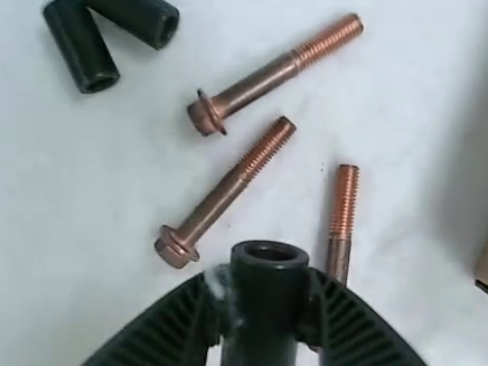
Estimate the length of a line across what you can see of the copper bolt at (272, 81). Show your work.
Physical span ≈ 6.4 cm
Edge pixels: (192, 122), (343, 45)
Apparent span = √((343 - 192)² + (122 - 45)²) = 169 px
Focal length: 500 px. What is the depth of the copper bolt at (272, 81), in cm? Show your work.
Depth = focal length × physical span / apparent span = 500 × 6.4 / 169 = 18.9 cm
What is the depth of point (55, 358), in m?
0.222
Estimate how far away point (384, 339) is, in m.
0.102
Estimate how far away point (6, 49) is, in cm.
21.2
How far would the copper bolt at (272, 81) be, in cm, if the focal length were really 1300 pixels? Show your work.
Depth = focal length × physical span / apparent span = 1300 × 6.4 / 169 = 49.2 cm
